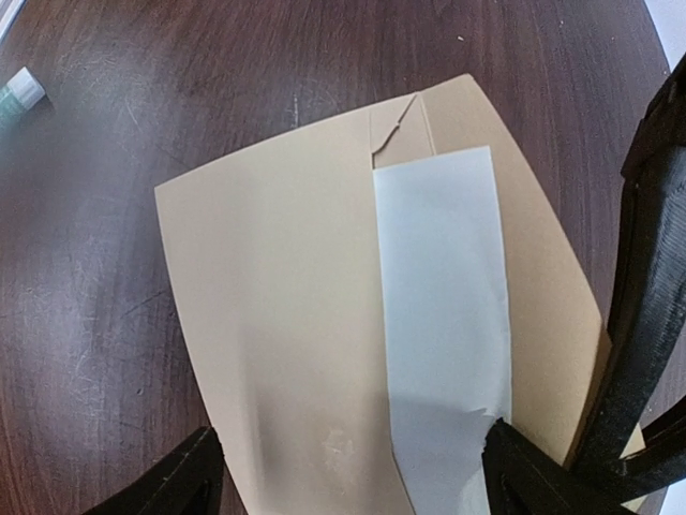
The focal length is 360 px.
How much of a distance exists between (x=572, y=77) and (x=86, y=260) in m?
0.366

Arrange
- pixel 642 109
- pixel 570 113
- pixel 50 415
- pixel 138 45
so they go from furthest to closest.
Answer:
pixel 642 109 > pixel 570 113 > pixel 138 45 > pixel 50 415

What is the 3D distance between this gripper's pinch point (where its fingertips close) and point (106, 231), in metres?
0.138

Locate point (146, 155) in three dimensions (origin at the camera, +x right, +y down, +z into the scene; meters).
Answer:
(-0.094, -0.047, 0.148)

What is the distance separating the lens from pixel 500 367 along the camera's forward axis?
0.274ft

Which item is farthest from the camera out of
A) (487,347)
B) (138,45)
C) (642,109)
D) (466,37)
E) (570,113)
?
(642,109)

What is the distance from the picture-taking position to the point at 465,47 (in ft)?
0.689

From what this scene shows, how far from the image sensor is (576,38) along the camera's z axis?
26.0 cm

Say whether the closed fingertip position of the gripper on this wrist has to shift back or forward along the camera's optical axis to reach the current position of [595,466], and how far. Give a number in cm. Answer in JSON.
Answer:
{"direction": "back", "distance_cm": 3.4}

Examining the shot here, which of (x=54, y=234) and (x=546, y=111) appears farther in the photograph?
(x=546, y=111)

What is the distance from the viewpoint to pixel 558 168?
0.738 ft

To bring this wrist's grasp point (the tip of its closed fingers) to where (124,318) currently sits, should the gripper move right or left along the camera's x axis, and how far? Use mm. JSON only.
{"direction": "left", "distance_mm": 101}

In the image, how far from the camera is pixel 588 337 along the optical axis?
0.208ft

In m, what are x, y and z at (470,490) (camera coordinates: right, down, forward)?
(0.037, 0.071, 0.090)

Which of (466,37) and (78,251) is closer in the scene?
(78,251)

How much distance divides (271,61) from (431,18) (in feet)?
0.384

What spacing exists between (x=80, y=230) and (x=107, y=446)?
0.338 feet

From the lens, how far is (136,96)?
148 millimetres

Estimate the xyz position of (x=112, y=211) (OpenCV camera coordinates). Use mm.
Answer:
(-108, -20, 141)

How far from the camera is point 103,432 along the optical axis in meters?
0.130

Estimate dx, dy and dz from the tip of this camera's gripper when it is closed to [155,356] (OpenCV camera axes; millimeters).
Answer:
(-87, -9, 50)

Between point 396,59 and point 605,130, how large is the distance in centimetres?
20.8

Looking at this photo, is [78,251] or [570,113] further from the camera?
[570,113]

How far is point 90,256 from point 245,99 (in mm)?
106

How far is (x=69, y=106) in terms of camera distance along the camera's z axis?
0.136m

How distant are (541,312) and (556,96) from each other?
0.795 feet

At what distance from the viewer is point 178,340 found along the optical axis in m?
0.147
